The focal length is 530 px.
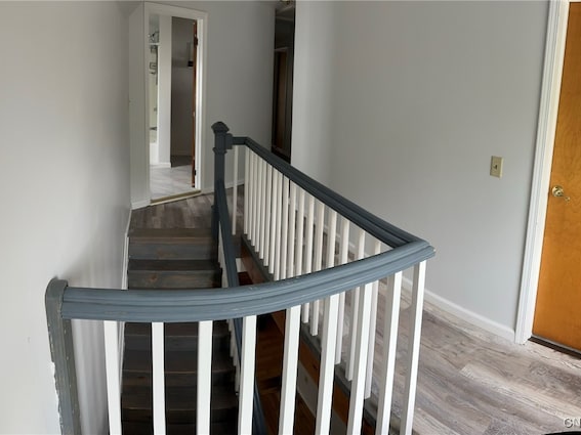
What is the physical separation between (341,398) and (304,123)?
3.25 meters

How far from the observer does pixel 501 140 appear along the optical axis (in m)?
3.07

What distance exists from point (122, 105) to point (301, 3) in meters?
1.98

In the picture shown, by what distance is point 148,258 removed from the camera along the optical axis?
4489mm

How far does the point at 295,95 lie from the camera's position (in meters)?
5.08

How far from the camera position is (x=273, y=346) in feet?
15.9

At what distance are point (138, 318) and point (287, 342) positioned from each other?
1.26 ft

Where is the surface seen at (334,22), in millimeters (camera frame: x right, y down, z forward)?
(404, -1800, 4868)

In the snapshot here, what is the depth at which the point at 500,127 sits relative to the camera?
3.06 metres

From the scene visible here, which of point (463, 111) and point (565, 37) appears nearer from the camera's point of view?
point (565, 37)

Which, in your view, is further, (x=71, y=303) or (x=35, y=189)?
(x=35, y=189)

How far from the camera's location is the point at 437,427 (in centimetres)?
225

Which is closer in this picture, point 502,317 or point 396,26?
point 502,317

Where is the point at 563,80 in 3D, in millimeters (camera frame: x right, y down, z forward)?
(1429, -720, 2808)

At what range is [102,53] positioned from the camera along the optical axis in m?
2.71

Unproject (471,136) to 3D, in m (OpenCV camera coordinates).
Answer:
(1.11, -0.49, 3.25)

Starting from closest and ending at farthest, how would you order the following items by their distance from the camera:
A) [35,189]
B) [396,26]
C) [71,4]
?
[35,189]
[71,4]
[396,26]

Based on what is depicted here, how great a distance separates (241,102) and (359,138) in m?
2.44

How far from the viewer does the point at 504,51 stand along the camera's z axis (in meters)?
3.00

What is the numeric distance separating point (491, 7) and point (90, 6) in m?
2.18

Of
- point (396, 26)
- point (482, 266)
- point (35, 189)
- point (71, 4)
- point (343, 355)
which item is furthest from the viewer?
point (396, 26)

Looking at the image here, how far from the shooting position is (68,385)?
1290mm

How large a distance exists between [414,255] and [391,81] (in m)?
2.71
